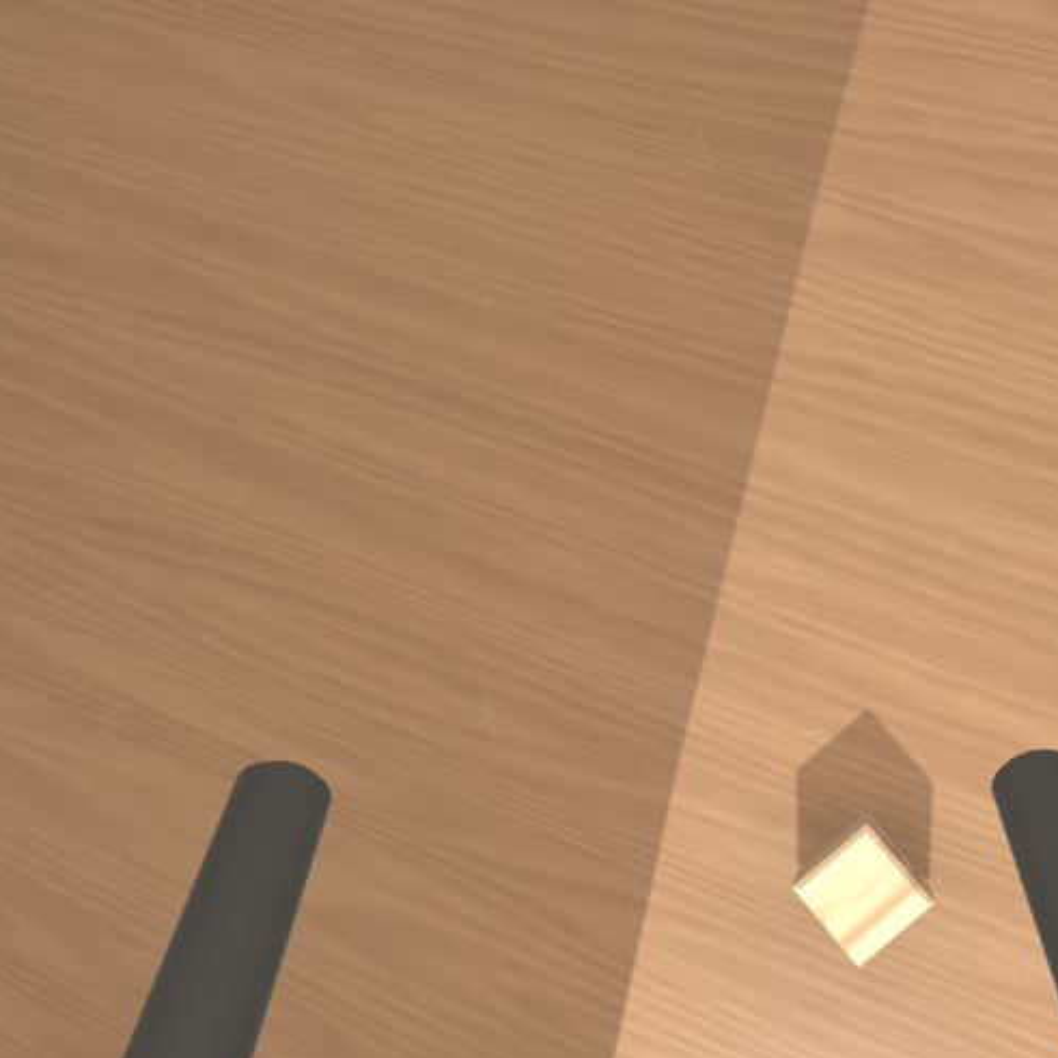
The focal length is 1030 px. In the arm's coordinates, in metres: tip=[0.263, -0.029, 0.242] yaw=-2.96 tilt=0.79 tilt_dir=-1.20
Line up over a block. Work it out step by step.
Block: pixel (862, 888)
Spot straight below the gripper: (774, 723)
Gap right in the picture ≈ 0.022 m
Gap up in the picture ≈ -0.038 m
Picture right, in the arm's axes = (cos(yaw), sin(yaw)) = (cos(-2.96), sin(-2.96)) = (-0.984, -0.181)
Picture up, in the arm's axes = (-sin(yaw), cos(yaw)) = (0.181, -0.984)
Move = gap right × picture right + gap up × picture up = 0.022 × (-0.984, -0.181) + (-0.038) × (0.181, -0.984) = (-0.029, 0.033) m
Goal = tip + move = (0.263, -0.029) + (-0.029, 0.033) = (0.234, 0.004) m
Length of the move = √((-0.029)² + 0.033²) = 0.044 m
Lined up already (within 0.02 m)? 0.044 ≥ 0.02, so no
